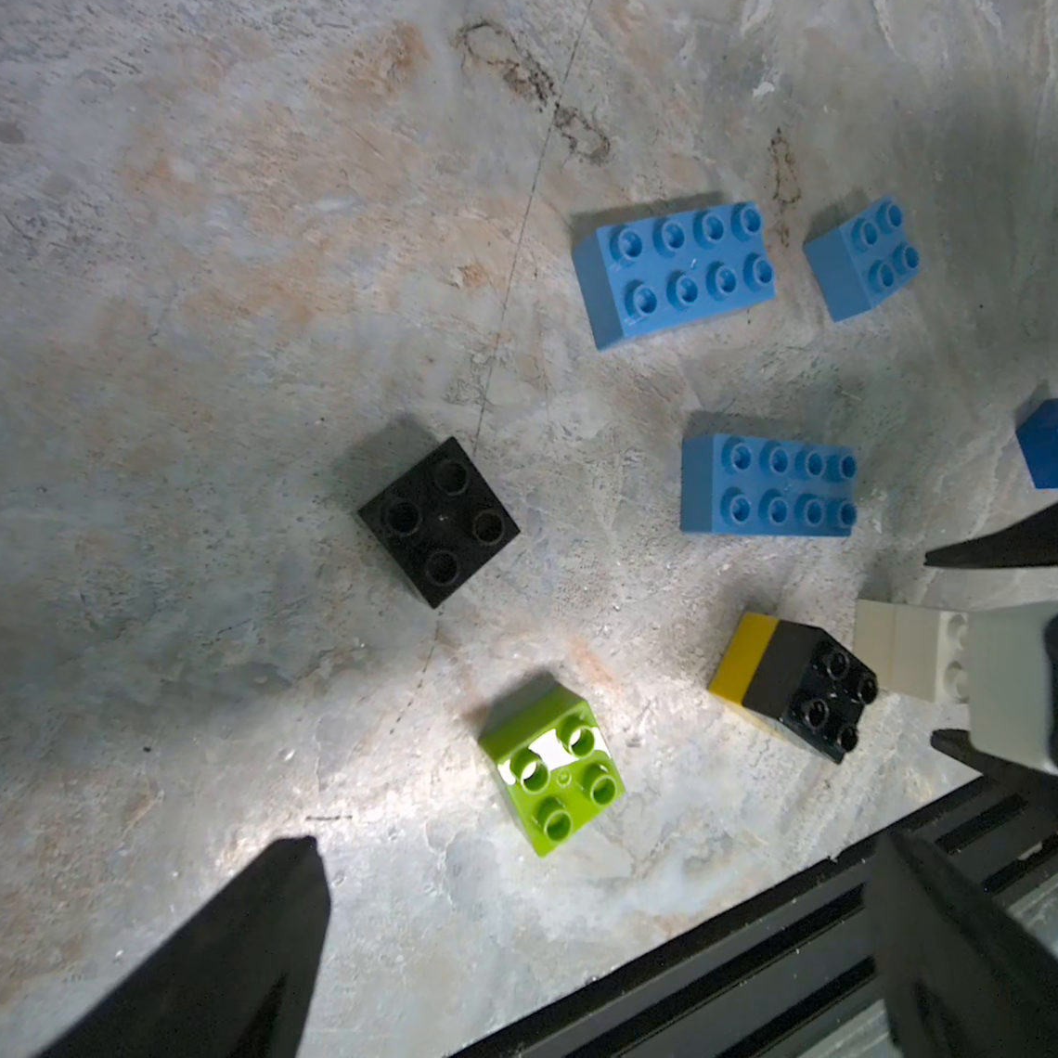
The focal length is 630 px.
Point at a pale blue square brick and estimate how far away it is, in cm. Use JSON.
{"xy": [863, 257], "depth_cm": 23.8}
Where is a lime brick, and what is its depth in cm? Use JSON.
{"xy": [554, 778], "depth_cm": 18.1}
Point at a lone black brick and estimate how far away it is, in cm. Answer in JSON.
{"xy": [436, 519], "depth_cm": 16.7}
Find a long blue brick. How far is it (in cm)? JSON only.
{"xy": [675, 273], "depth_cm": 20.0}
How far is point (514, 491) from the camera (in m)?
0.197
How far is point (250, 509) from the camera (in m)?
0.166
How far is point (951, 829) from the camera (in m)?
0.283
